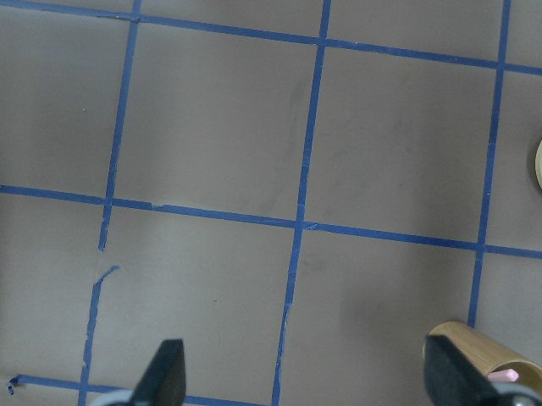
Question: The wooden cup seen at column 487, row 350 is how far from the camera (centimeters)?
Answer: 40.9 cm

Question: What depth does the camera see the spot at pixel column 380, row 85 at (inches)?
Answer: 20.1 in

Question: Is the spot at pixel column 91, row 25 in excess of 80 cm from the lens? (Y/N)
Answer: N

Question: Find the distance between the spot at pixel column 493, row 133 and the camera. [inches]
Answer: 20.2 in

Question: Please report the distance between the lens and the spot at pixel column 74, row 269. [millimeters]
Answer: 500 mm

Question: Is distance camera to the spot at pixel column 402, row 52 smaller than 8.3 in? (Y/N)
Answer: N

